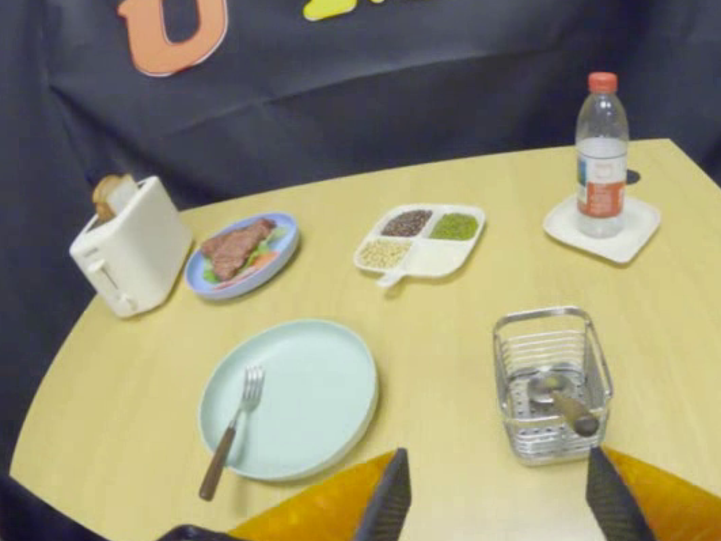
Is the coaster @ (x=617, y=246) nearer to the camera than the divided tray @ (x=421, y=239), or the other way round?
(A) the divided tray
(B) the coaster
B
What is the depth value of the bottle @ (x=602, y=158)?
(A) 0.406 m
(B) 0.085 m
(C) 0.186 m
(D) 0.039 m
A
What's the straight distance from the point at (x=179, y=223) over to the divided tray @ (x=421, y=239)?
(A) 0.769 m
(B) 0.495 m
B
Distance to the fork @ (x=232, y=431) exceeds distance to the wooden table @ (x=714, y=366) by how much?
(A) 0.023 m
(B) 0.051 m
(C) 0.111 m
C
